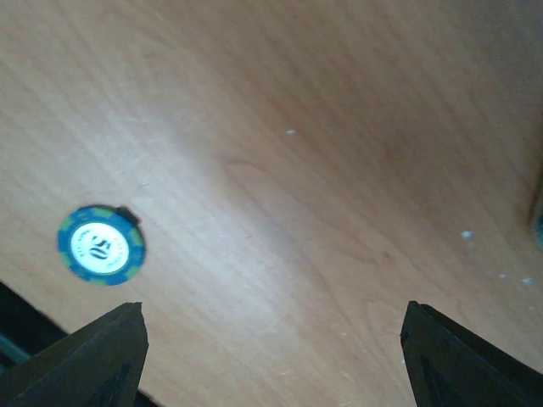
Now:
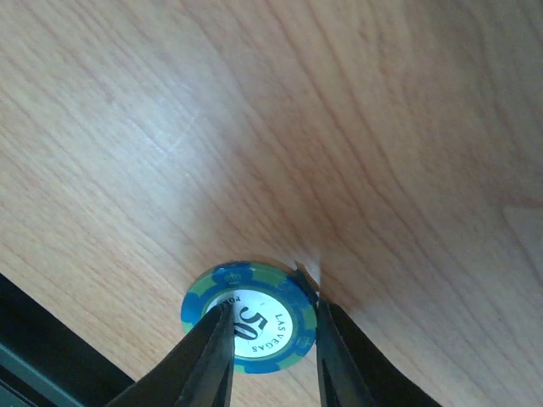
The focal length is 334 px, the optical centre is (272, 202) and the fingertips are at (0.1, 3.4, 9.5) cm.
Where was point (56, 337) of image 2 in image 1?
out of view
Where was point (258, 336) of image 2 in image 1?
[108, 256]
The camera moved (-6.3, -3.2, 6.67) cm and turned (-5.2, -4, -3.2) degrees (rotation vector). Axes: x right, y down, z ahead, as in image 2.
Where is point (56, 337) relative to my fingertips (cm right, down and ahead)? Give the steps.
Match in image 1: out of view, so can't triangulate
Estimated depth: about 11.7 cm
Right of the camera: about -7.7 cm
Down from the camera: about 4.8 cm
From the fingertips = (right, down, depth) - fingertips = (-7.7, 4.8, 11.7) - (0.1, 3.4, 9.5) = (-7.8, 1.4, 2.2) cm
Between the fingers? no
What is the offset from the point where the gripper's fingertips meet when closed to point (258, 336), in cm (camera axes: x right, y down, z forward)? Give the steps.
Match in image 1: (108, 256)
Lens distortion: small
With the camera's turn undone = (108, 256) rotated by (5.2, 4, 3.2) degrees = (136, 216)
Shift in x = 136 - 258 = -122 px
Pixels from centre = 136 - 272 = -136 px
Depth = (focal length * move right - pixels from centre * move ahead) / shift = (334 * (-6.3) - (-136) * 6.67) / (-122) = (-2104.2 - (-907.12)) / (-122) = -1197.08 / (-122) = 9.8 cm
Right of the camera = (x - centre x) * depth / focal length = (258 - 272) * 9.8 / 334 = -0.4 cm
Down from the camera = (y - centre y) * depth / focal length = (336 - 202) * 9.8 / 334 = 3.9 cm
From the fingertips = (right, down, depth) - fingertips = (-0.4, 3.9, 9.8) - (0.1, 3.4, 9.5) = (-0.5, 0.5, 0.3) cm
Between the fingers? yes
